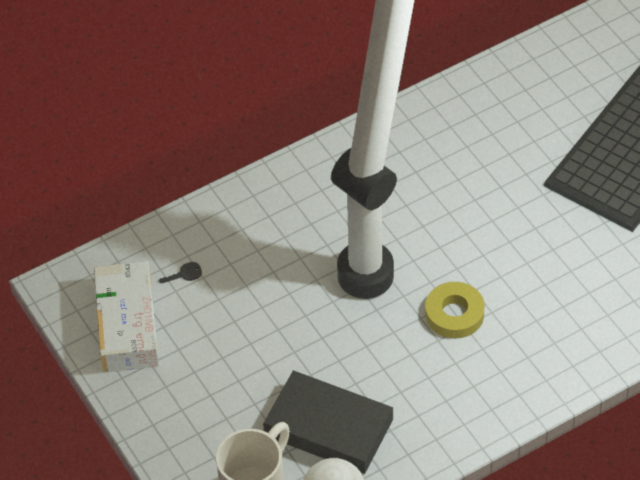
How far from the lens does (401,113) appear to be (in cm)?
304.7

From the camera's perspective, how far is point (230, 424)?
2.769m

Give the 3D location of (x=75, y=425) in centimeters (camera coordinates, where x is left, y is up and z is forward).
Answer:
(38.4, -29.1, 368.3)

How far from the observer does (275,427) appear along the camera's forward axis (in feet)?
8.790

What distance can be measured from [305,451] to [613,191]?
1.743 feet

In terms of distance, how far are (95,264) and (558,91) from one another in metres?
0.649

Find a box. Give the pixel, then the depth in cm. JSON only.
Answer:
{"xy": [330, 420], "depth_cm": 273.4}

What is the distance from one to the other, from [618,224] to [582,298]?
0.399 ft

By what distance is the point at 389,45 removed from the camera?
2.564m

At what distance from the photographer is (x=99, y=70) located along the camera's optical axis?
412.3 centimetres

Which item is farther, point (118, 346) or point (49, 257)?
point (49, 257)

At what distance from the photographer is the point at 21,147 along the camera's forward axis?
13.200 ft

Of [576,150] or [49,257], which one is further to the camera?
[49,257]

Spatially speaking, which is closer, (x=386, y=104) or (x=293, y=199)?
(x=386, y=104)

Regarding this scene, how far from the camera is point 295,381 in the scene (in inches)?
108.99

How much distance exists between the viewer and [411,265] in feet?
9.517

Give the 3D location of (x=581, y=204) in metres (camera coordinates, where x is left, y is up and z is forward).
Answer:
(-0.328, 0.045, 2.944)

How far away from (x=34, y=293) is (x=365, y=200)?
0.459 meters
